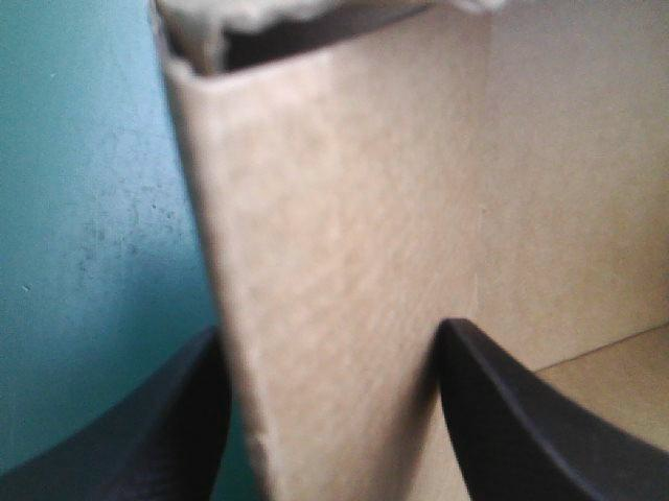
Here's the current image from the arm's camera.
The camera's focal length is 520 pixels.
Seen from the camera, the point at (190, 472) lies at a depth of 90 mm.
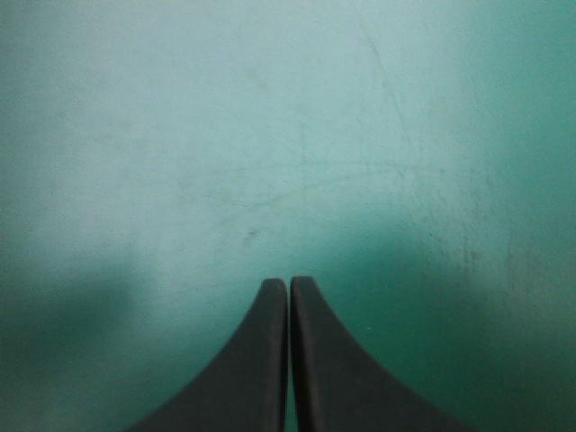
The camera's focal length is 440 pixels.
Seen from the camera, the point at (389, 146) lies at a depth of 285 mm.
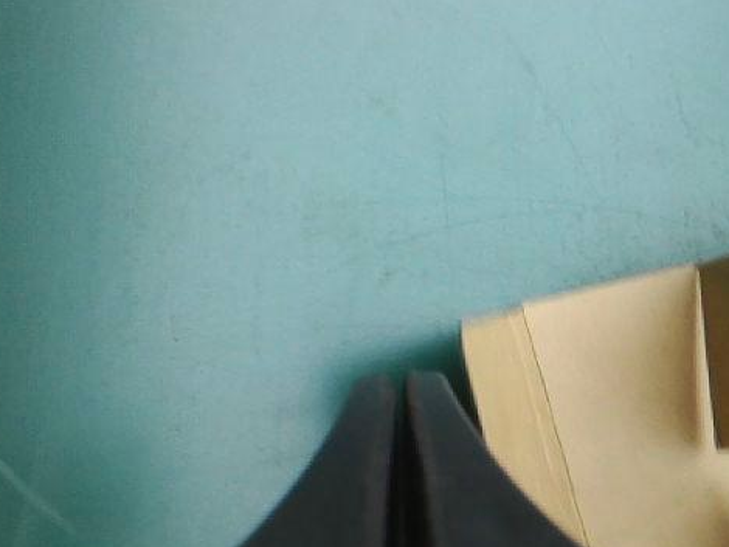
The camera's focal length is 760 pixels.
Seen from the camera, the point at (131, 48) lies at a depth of 320 mm.
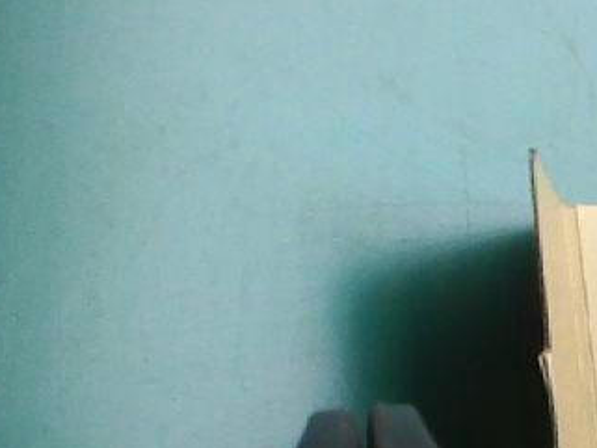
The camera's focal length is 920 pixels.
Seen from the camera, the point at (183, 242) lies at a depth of 316 mm.
